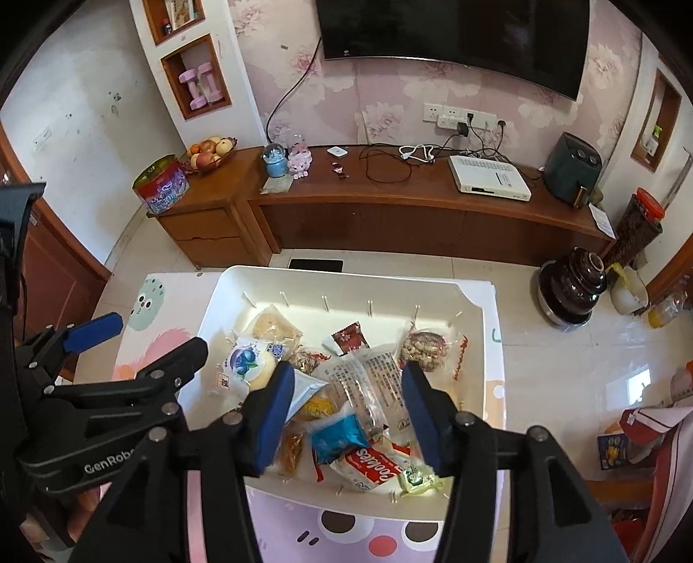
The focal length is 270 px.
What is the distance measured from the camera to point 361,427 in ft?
0.789

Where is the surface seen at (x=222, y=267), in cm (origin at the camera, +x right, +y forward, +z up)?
(-64.3, 125.7, 15.7)

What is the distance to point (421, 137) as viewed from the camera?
102.4 centimetres

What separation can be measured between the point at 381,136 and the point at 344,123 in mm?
181

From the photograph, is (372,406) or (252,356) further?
(252,356)

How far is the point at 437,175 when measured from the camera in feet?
3.132

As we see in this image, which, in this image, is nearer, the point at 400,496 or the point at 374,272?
the point at 400,496

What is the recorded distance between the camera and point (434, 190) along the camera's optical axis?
0.907 m

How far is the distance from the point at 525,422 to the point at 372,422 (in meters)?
0.946

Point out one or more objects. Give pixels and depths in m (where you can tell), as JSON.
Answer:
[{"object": "clear wrapper", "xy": [364, 381]}, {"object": "blue packet", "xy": [340, 438], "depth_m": 0.230}, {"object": "tray", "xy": [217, 303], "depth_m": 0.300}]

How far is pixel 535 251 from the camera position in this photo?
1.006 meters

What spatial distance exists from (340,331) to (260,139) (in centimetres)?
110.0

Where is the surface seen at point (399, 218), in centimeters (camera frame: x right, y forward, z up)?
(20.4, 100.2, 31.7)

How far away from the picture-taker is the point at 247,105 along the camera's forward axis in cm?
84.8

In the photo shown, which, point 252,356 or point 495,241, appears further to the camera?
point 495,241

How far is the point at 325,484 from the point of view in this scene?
24.6 centimetres

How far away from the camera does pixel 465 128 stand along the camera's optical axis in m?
0.875

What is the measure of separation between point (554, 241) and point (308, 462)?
125.7 centimetres
